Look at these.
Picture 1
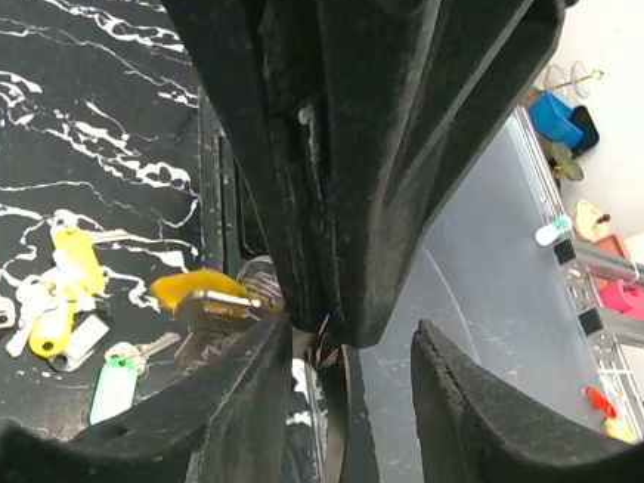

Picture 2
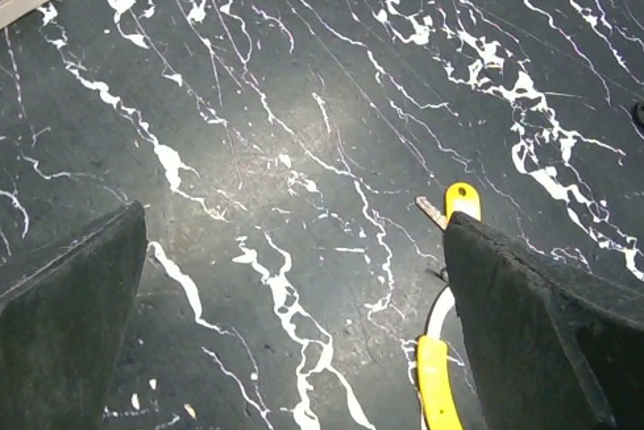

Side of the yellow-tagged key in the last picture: right.
